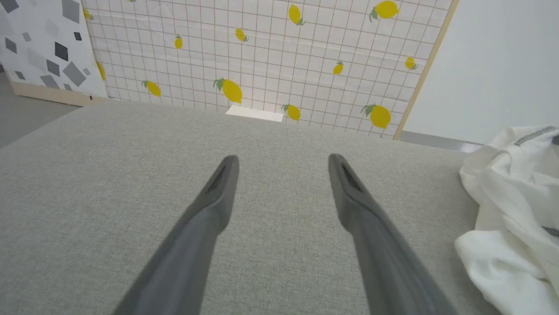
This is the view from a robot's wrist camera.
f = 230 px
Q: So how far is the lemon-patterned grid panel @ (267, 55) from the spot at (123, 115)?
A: 578 millimetres.
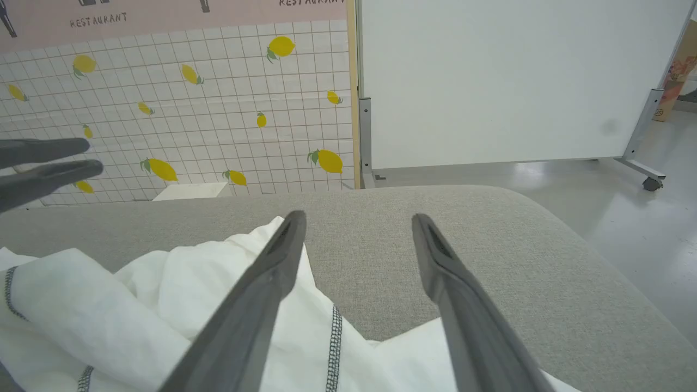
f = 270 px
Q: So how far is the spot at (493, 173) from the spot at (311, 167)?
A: 829 millimetres.
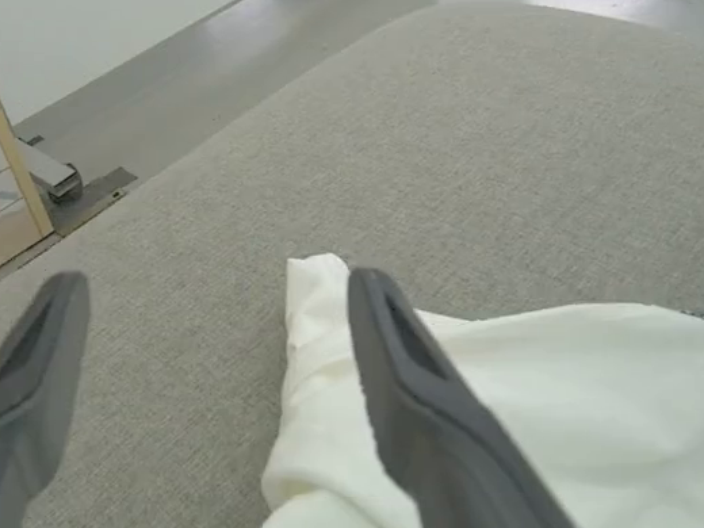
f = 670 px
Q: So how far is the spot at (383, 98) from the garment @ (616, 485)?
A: 272 millimetres.
